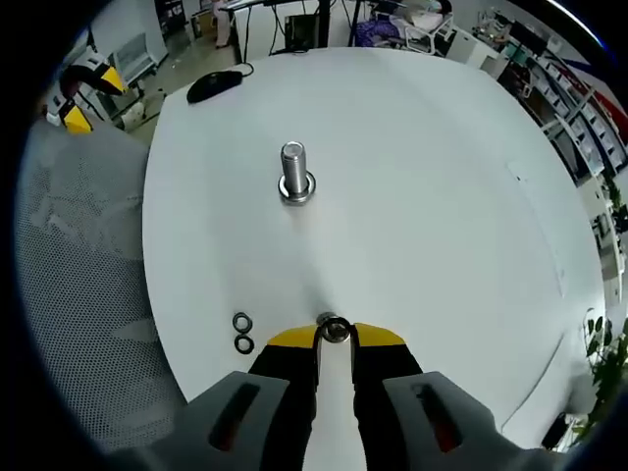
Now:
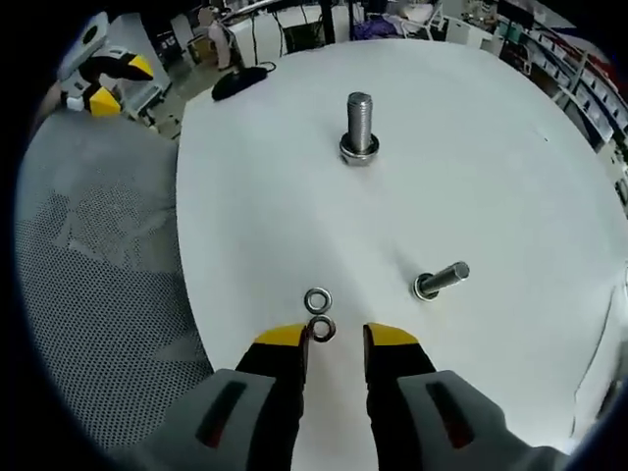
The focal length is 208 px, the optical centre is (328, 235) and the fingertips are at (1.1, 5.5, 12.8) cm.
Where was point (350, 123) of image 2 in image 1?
[286, 170]
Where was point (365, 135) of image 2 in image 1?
[299, 181]
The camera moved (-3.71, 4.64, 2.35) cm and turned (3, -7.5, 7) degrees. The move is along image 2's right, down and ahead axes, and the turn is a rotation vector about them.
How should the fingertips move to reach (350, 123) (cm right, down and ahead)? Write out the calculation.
In image 1: (286, 170)
Lens distortion: too large to triangulate
Depth by eye: about 14.8 cm
Right of the camera: about 1.8 cm
Down from the camera: about -8.9 cm
Offset = (right, down, depth) - fingertips = (1.8, -8.9, 14.8) - (1.1, 5.5, 12.8) = (0.7, -14.4, 2.0) cm
Is that point where the fingertips would close? no
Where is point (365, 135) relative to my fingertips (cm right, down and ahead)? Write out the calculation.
In image 1: (299, 181)
Lens distortion: too large to triangulate
Depth by eye: about 15.7 cm
Right of the camera: about 3.1 cm
Down from the camera: about -8.2 cm
Offset = (right, down, depth) - fingertips = (3.1, -8.2, 15.7) - (1.1, 5.5, 12.8) = (2.0, -13.7, 2.9) cm
Is that point where the fingertips would close? no
